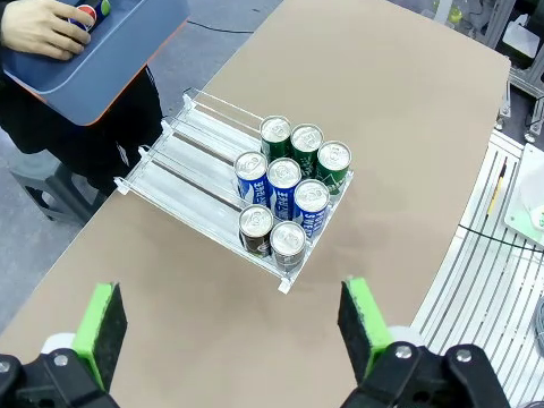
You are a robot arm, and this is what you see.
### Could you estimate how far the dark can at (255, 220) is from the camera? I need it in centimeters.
59.2 cm

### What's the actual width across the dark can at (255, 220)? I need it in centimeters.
4.5 cm

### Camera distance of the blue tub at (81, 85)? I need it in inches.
20.3 in

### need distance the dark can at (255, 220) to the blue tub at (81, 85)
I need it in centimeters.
31.2 cm

